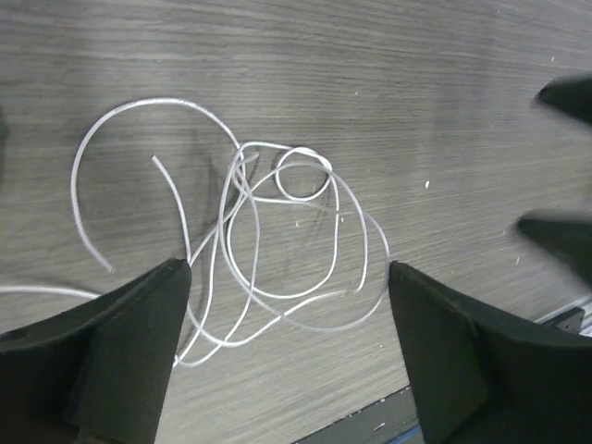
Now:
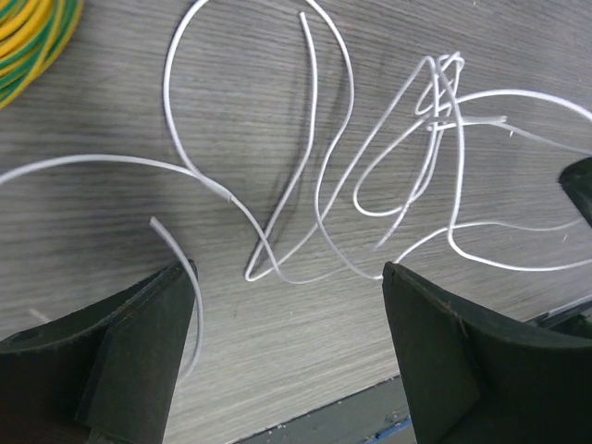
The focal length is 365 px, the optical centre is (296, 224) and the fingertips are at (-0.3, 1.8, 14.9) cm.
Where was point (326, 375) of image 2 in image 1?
[277, 421]
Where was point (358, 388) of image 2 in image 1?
[314, 428]
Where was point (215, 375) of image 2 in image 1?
[161, 436]
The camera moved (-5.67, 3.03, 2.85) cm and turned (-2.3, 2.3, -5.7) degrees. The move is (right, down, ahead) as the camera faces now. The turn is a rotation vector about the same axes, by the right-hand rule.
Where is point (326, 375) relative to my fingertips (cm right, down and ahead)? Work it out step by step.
Same point in image 1: (277, 421)
Lens distortion: small
Corrected for the turn = (277, 421) rotated by (2.3, -2.3, 5.7) degrees = (244, 400)
Shift in x = 244 − 326 = -82 px
Pixels from centre = 244 − 296 = -52 px
Depth = (focal length × move right − pixels from centre × move ahead) / shift = (365 × (-5.67) − (-52) × 2.85) / (-82) = (-2069.55 − (-148.2)) / (-82) = -1921.35 / (-82) = 23.4 cm
Right of the camera = (x − centre x) × depth / focal length = (326 − 296) × 23.4 / 365 = 1.9 cm
Down from the camera = (y − centre y) × depth / focal length = (375 − 224) × 23.4 / 365 = 9.7 cm
Offset = (right, down, depth) − fingertips = (1.9, 9.7, 23.4) − (-0.3, 1.8, 14.9) = (2.2, 7.9, 8.5) cm
Between the fingers? no
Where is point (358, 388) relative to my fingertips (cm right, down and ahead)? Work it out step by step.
Same point in image 1: (314, 428)
Lens distortion: small
Corrected for the turn = (314, 428) rotated by (2.3, -2.3, 5.7) degrees = (280, 409)
Shift in x = 280 − 358 = -78 px
Pixels from centre = 280 − 296 = -16 px
Depth = (focal length × move right − pixels from centre × move ahead) / shift = (365 × (-5.67) − (-16) × 2.85) / (-78) = (-2069.55 − (-45.6)) / (-78) = -2023.95 / (-78) = 25.9 cm
Right of the camera ≈ 4.4 cm
Down from the camera ≈ 11.8 cm
Offset = (right, down, depth) − fingertips = (4.4, 11.8, 25.9) − (-0.3, 1.8, 14.9) = (4.7, 10.0, 11.0) cm
Between the fingers? no
